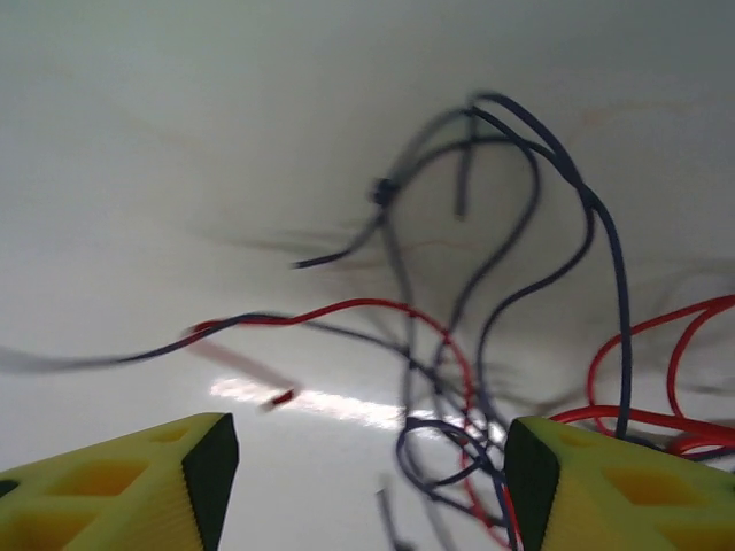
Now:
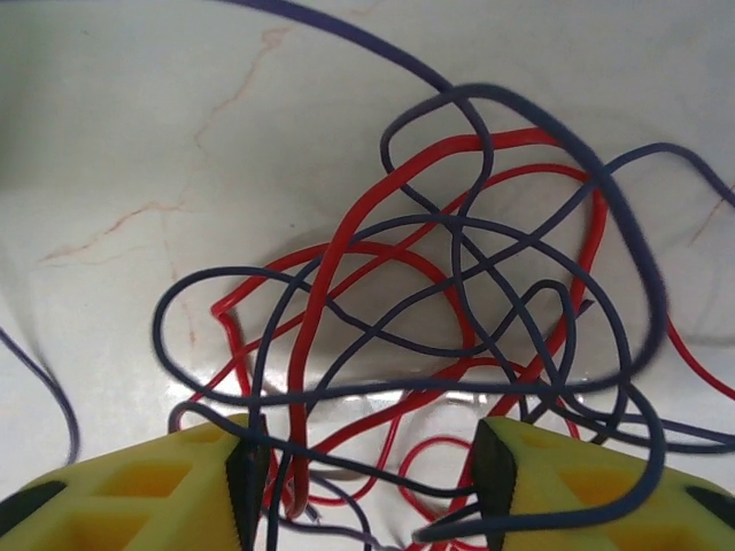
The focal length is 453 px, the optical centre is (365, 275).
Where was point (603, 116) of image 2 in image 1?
out of view
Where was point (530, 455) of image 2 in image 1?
on the gripper
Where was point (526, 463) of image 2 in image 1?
on the gripper
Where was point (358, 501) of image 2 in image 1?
hidden
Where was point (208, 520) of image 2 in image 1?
on the gripper
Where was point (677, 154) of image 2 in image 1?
out of view
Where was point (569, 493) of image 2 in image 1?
on the gripper
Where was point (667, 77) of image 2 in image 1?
out of view
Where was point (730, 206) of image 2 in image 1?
out of view
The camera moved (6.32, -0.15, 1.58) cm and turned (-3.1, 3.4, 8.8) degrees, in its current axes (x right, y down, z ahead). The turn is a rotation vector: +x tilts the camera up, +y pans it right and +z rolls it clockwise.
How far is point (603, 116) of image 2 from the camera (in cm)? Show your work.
Same point in image 1: out of view, so can't triangulate
Depth by eye ≈ 9.3 cm
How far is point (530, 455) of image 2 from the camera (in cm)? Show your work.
Same point in image 1: it moves with the camera, so can't triangulate
Depth by eye ≈ 7.2 cm
